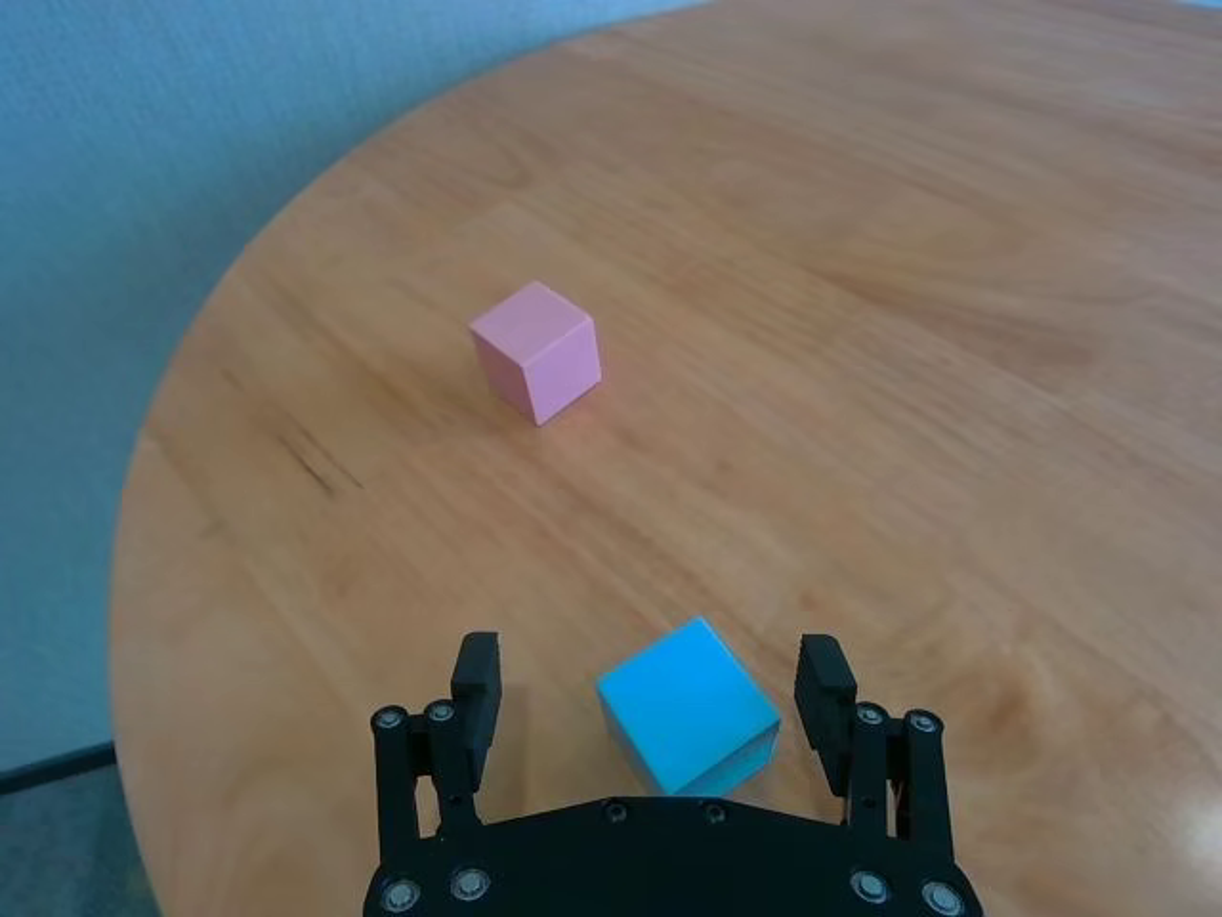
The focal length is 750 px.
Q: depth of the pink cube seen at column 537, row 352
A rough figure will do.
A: I'd say 0.24 m.
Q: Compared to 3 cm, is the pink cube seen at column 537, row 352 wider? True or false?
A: true
